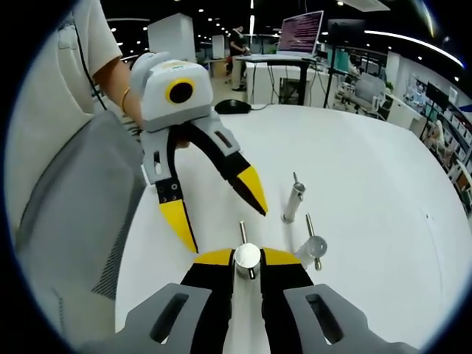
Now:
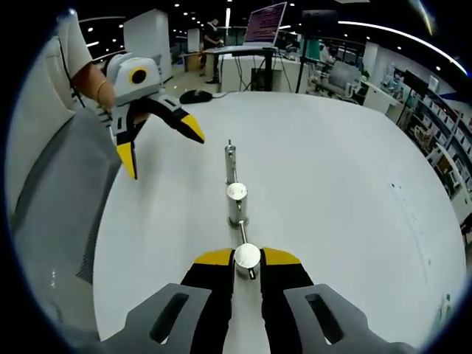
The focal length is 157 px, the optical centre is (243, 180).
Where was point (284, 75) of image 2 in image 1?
[311, 86]
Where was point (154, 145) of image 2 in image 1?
[188, 161]
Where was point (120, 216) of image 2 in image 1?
[149, 246]
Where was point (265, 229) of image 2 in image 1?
[321, 273]
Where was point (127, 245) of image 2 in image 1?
[159, 283]
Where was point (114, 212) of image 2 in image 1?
[141, 240]
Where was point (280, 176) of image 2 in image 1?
[335, 211]
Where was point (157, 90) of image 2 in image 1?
moved
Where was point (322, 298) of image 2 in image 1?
on the gripper
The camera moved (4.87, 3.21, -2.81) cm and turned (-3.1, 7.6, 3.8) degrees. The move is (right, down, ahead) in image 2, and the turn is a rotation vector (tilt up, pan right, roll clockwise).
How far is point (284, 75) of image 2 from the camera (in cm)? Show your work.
Match in image 1: (311, 86)
Lens distortion: too large to triangulate
Depth by eye ≈ 163.8 cm
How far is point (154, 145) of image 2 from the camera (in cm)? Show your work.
Match in image 1: (188, 161)
Lens distortion: too large to triangulate
Depth by eye ≈ 29.1 cm
